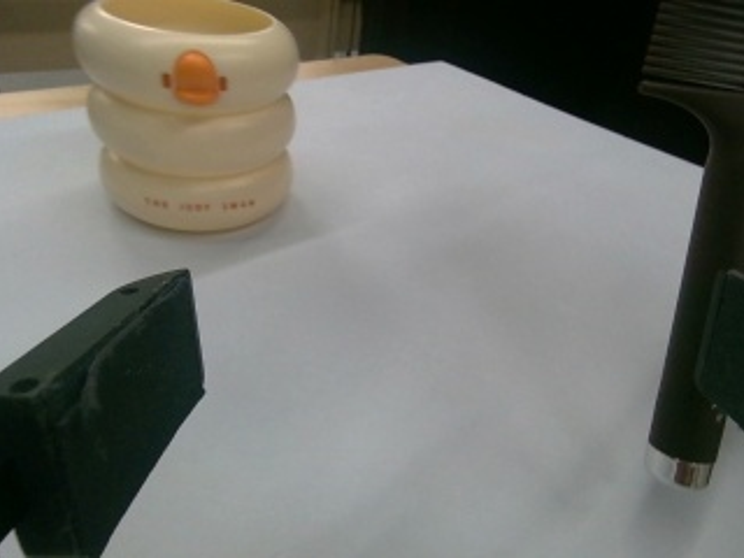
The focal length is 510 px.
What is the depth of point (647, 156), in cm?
47.3
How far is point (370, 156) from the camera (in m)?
0.38
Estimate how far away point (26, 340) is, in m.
0.20
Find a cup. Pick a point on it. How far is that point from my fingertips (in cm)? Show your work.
Where the fingertips would meet: at (438, 312), depth ~ 11.4 cm
Cup: at (187, 61), depth ~ 21.1 cm
Ahead = object depth - fingertip depth = 21.1 - 11.4 = 9.7 cm
Right of the fingertips ~ -9.7 cm
Down from the fingertips ~ -9.9 cm
Straight-line distance = sqrt(ahead**2 + right**2 + down**2) = sqrt(9.7**2 + (-9.7)**2 + (-9.9)**2) = 16.9 cm
